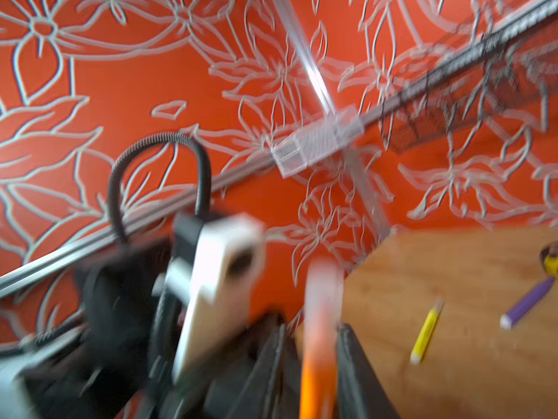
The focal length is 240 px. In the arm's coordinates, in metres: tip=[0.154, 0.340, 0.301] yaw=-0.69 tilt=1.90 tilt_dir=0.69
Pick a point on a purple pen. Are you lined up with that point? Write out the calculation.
Purple pen: pixel (509, 320)
Where the gripper would land if it went straight down: (319, 357)
Error right in the picture: about 0.200 m
Error up in the picture: about 0.262 m
Picture right, in the arm's axes = (cos(yaw), sin(yaw)) = (cos(-0.69), sin(-0.69)) = (0.771, -0.637)
Picture up, in the arm's axes = (-sin(yaw), cos(yaw)) = (0.637, 0.771)
Move = error right * picture right + error up * picture up = 0.200 * (0.771, -0.637) + 0.262 * (0.637, 0.771) = (0.321, 0.075) m
Target = tip + move = (0.154, 0.340) + (0.321, 0.075) = (0.475, 0.415) m
Length of the move = sqrt(0.321^2 + 0.075^2) = 0.330 m
Lined up (within 0.02 m)? 0.330 >= 0.02, so no
